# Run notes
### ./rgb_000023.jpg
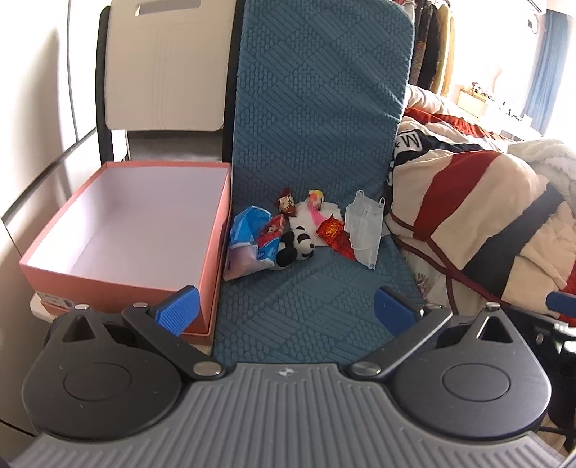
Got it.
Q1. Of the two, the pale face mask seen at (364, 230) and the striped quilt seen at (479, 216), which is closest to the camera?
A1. The striped quilt

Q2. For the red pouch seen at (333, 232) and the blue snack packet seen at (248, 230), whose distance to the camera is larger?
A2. The red pouch

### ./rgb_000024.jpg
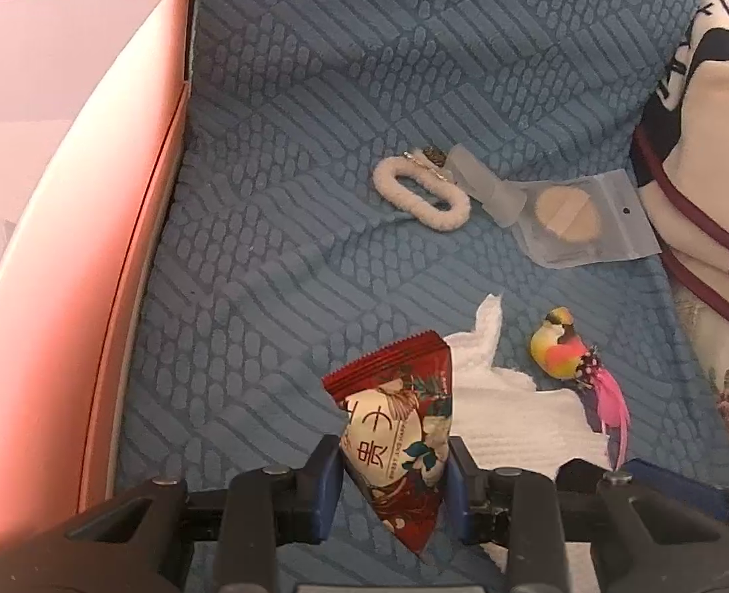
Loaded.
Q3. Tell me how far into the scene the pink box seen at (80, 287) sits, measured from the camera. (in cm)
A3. 16.0 cm

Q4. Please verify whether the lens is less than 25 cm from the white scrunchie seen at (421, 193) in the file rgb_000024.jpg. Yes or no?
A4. No

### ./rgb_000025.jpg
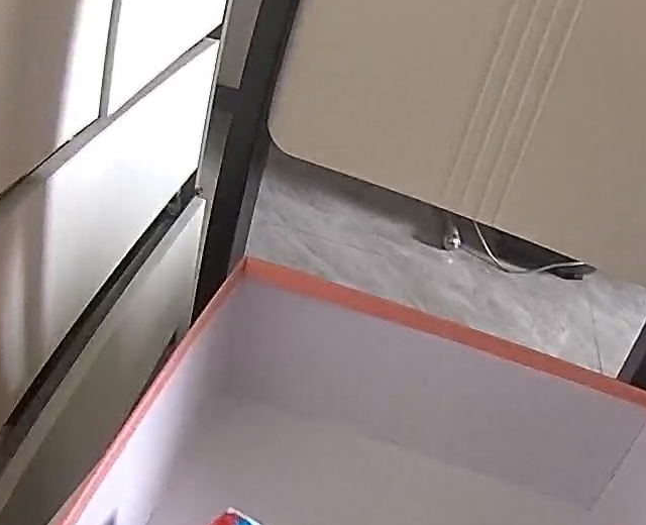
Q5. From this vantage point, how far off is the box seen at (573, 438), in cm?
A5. 51.9 cm

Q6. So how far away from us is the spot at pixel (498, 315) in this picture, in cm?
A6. 155.9 cm

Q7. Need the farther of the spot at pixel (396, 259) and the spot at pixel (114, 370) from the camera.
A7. The spot at pixel (396, 259)

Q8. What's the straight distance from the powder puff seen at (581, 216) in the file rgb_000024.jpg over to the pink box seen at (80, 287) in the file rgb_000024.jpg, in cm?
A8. 33.0 cm

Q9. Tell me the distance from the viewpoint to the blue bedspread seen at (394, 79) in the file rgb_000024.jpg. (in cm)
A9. 32.8 cm

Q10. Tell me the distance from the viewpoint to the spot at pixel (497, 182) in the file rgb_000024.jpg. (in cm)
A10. 33.6 cm

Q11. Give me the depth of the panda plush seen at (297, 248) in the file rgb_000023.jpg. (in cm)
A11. 49.2 cm

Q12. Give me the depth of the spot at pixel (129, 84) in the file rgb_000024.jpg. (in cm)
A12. 18.3 cm

